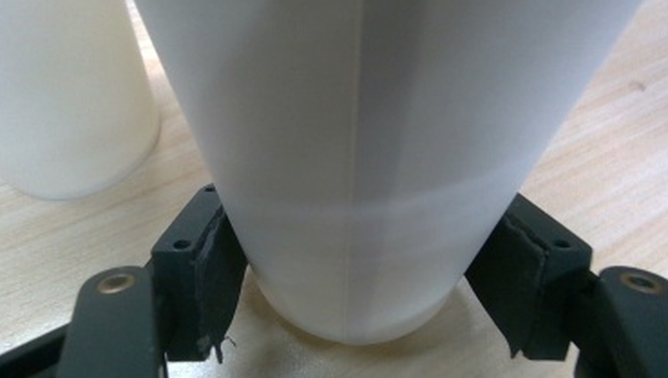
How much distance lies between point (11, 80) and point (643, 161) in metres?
0.190

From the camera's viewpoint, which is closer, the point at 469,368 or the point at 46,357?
the point at 46,357

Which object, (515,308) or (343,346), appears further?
(343,346)

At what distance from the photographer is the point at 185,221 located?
0.075m

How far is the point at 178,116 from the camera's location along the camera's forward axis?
144mm

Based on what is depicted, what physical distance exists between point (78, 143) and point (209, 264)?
6.6 cm

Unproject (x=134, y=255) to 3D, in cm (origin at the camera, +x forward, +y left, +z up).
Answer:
(11.1, 5.8, -1.9)

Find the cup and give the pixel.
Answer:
(366, 145)

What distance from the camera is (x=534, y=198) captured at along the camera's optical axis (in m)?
0.131

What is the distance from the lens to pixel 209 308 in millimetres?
71

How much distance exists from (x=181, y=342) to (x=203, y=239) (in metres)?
0.019

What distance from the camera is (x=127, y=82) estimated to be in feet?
0.363

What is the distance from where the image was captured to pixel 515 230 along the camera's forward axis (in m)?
0.077

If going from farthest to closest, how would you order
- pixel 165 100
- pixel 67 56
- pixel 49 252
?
pixel 165 100, pixel 49 252, pixel 67 56

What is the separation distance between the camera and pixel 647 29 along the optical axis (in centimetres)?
19.2

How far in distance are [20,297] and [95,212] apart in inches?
1.17

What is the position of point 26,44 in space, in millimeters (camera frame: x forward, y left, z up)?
(79, 66, 31)

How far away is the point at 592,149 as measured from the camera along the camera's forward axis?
0.474 ft
